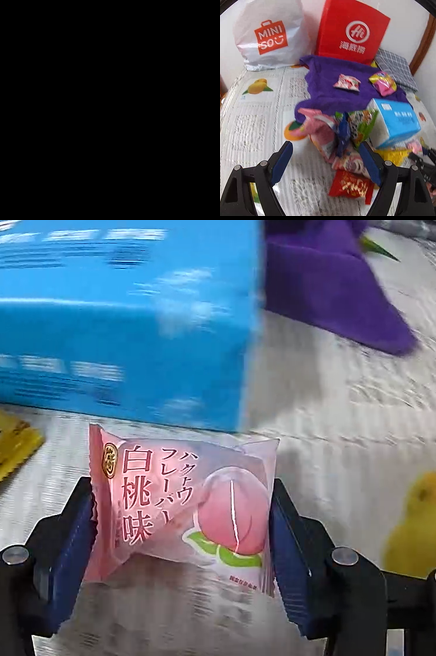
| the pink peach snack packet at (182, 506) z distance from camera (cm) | 10.5 |
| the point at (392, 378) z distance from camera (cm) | 16.8 |
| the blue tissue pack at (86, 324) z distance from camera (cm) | 10.5 |
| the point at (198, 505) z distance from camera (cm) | 10.4 |
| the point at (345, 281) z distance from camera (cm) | 16.6 |
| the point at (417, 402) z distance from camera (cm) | 16.0 |
